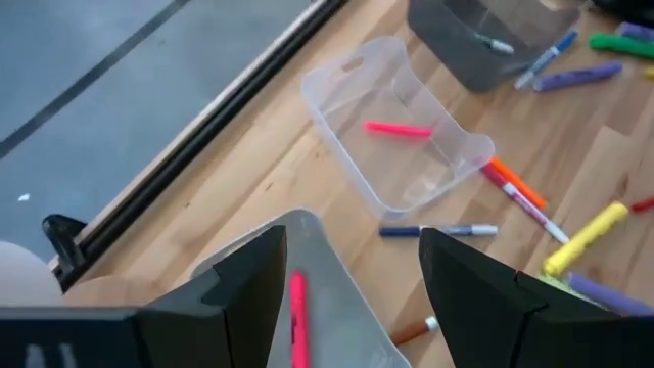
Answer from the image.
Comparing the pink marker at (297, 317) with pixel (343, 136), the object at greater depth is pixel (343, 136).
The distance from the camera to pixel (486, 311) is 7.1 centimetres.
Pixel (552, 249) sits 37.6 centimetres from the camera.
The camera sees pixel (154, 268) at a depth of 38.7 centimetres.
